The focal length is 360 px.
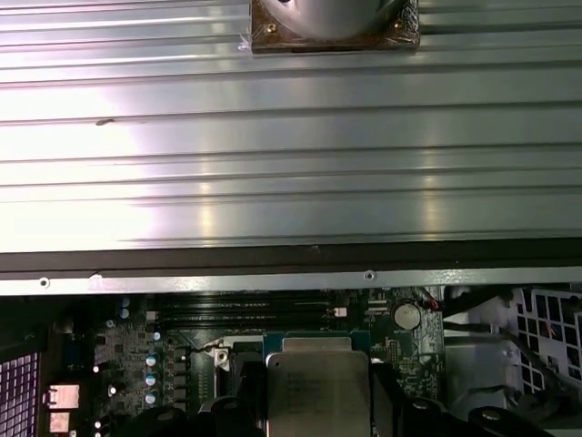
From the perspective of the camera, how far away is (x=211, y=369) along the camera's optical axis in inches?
11.36

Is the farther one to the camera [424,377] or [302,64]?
[302,64]

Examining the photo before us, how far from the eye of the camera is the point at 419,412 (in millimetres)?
97

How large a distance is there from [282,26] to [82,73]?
0.201 metres

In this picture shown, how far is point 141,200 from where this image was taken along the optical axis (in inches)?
13.20

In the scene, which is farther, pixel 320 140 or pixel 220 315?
pixel 320 140

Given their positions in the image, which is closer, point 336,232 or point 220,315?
point 220,315

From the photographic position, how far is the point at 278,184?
33.1cm

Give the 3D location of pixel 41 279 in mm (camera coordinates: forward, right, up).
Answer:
(151, -105, -23)

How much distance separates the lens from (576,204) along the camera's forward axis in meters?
0.320

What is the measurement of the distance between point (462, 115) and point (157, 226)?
299 millimetres

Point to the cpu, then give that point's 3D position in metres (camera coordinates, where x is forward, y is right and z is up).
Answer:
(317,397), at (0.136, 0.011, -0.066)

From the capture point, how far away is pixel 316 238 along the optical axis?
32.7cm

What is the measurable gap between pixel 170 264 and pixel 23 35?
0.367 metres

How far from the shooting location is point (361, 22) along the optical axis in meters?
0.319

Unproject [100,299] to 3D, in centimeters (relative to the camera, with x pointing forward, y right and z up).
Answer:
(29.8, -15.7, -6.3)

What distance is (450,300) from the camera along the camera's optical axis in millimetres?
303
